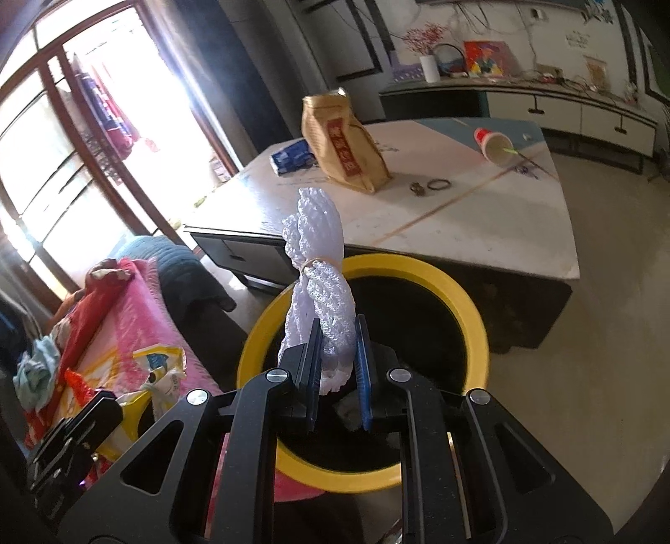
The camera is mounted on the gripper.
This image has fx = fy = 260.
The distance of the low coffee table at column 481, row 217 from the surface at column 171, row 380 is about 0.496 m.
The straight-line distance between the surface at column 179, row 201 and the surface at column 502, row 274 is 2.859 m.
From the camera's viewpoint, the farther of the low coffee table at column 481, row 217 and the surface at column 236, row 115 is the surface at column 236, row 115.
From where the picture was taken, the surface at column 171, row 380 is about 0.138 m away.
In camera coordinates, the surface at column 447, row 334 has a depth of 0.276 m.
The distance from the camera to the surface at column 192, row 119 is 1.542 m.
